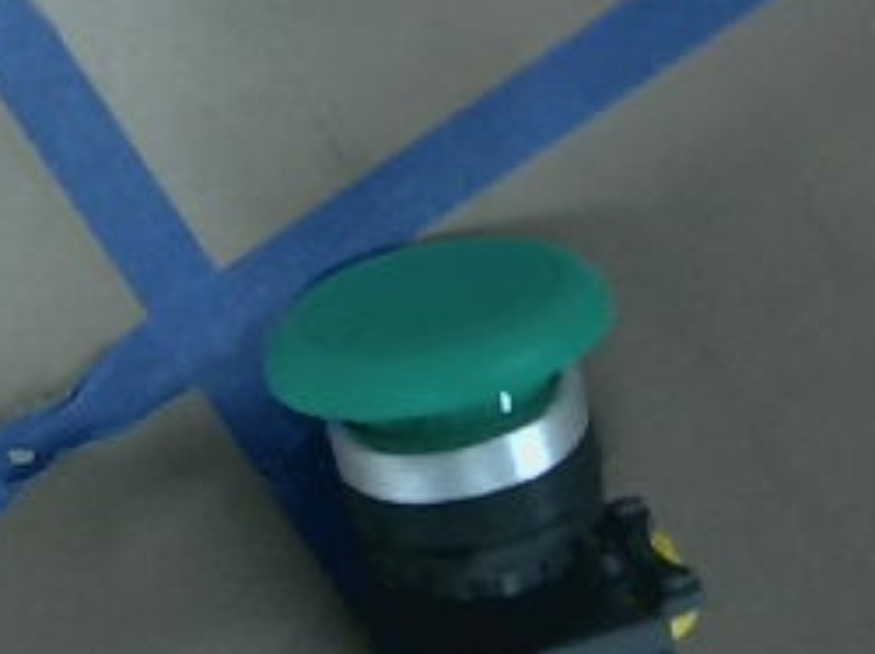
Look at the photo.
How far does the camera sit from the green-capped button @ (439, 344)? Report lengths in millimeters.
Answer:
173 mm
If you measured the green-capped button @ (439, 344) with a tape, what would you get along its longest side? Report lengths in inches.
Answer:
1.5 in
